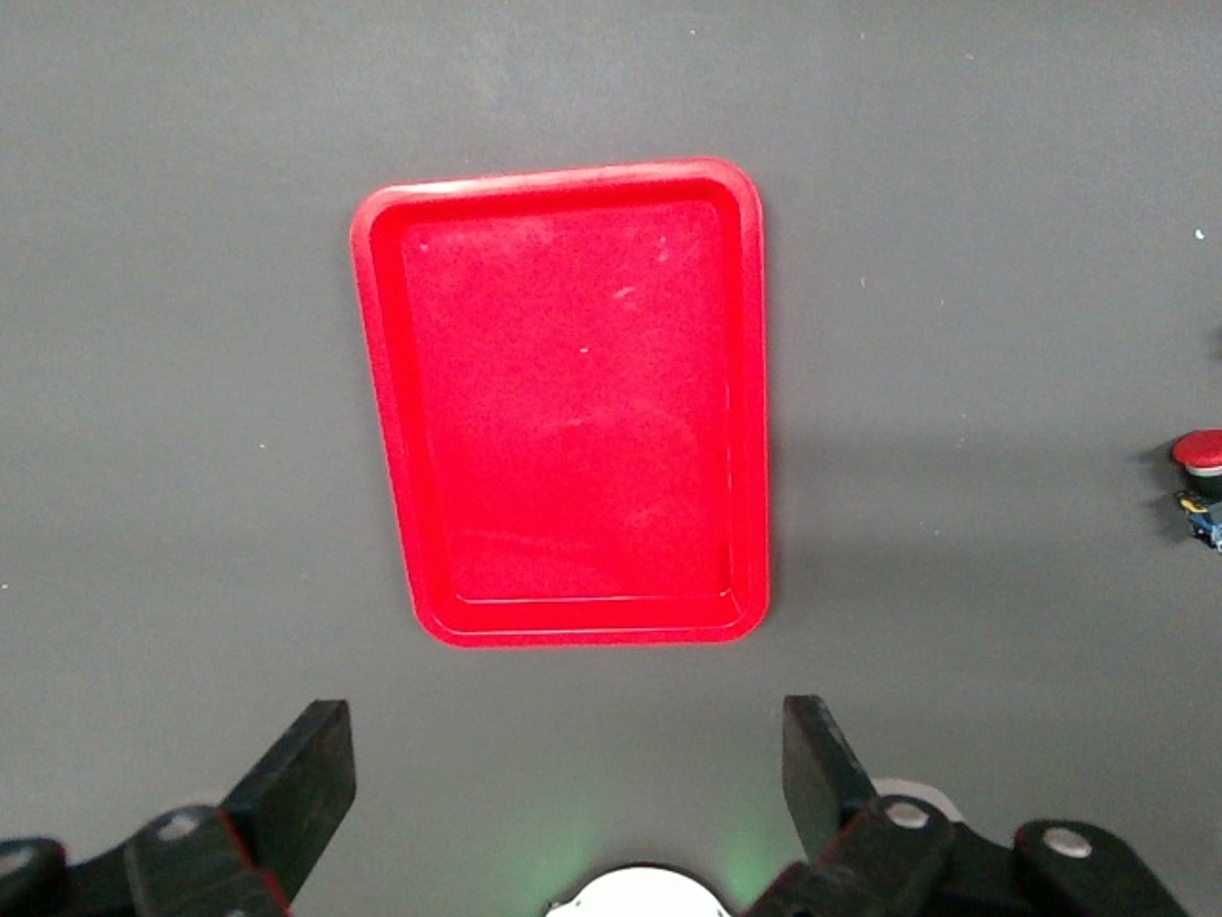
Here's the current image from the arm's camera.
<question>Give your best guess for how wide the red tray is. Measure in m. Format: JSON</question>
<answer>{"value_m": 0.264}</answer>
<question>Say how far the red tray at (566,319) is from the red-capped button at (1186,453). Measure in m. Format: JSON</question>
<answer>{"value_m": 0.424}</answer>
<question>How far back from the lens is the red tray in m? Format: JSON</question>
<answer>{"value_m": 0.509}</answer>
